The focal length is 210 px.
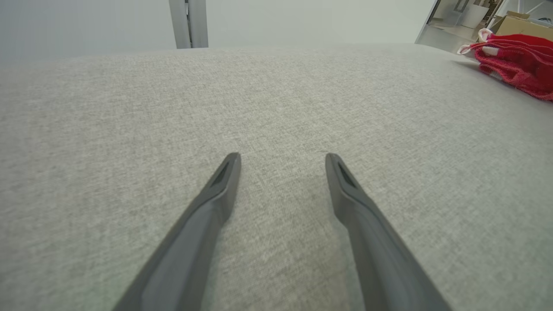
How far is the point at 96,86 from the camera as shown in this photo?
14.5 centimetres

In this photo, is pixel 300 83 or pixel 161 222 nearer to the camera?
pixel 161 222

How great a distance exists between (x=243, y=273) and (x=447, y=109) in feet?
0.72

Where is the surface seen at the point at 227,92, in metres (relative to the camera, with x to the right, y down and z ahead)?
(-0.036, -0.043, 0.158)

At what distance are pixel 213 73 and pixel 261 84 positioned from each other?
0.04m

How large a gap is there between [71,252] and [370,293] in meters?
0.10

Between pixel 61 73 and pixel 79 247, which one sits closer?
pixel 79 247

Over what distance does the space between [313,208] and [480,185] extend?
0.361 feet

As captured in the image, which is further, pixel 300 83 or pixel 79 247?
pixel 300 83

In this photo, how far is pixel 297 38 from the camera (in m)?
0.64

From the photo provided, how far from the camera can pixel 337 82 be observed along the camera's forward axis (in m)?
0.19

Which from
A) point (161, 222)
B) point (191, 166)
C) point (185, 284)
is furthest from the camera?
point (191, 166)

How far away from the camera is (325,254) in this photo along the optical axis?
0.08m

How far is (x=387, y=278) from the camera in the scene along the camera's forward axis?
5.7 cm

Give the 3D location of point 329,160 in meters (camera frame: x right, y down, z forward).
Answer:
(0.025, 0.005, 0.100)

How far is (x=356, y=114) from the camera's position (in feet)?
0.52

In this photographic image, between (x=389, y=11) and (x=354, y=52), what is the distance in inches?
26.61

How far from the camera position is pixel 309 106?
157 mm

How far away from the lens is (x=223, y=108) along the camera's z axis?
0.14 metres

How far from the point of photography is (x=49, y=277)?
64mm

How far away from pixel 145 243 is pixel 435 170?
6.06 inches

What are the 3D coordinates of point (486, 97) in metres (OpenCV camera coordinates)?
(0.241, -0.060, 0.232)

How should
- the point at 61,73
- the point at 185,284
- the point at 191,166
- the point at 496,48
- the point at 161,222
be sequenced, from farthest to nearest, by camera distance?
the point at 496,48, the point at 61,73, the point at 191,166, the point at 161,222, the point at 185,284
